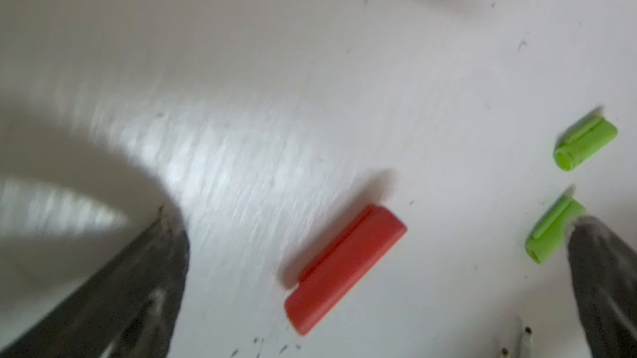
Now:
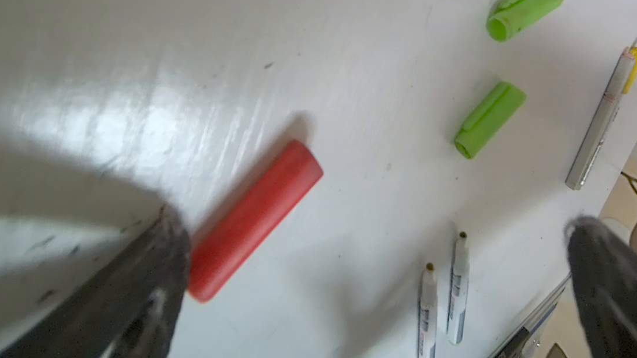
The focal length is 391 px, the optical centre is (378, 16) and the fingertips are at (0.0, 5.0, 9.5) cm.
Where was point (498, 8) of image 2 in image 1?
[562, 143]
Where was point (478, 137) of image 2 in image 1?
[545, 245]
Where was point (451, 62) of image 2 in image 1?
[522, 182]
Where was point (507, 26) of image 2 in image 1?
[570, 159]
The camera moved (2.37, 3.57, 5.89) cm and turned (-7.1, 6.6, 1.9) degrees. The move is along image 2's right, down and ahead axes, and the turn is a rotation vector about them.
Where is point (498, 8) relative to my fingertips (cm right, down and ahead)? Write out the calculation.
In image 1: (562, 143)
Lens distortion: small, but non-square pixels can throw off triangulation
Depth by eye ≈ 15.9 cm
Right of the camera = (x − centre x) × depth / focal length = (498 − 378) × 15.9 / 391 = 4.9 cm
Down from the camera = (y − centre y) × depth / focal length = (8 − 16) × 15.9 / 391 = -0.3 cm
From the fingertips = (right, down, depth) − fingertips = (4.9, -0.3, 15.9) − (0.0, 5.0, 9.5) = (4.9, -5.3, 6.4) cm
Between the fingers? no
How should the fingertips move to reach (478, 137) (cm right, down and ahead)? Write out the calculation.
In image 1: (545, 245)
Lens distortion: small, but non-square pixels can throw off triangulation
Depth by eye ≈ 17.5 cm
Right of the camera ≈ 4.4 cm
Down from the camera ≈ 5.1 cm
From the fingertips = (right, down, depth) − fingertips = (4.4, 5.1, 17.5) − (0.0, 5.0, 9.5) = (4.4, 0.1, 8.0) cm
Between the fingers? no
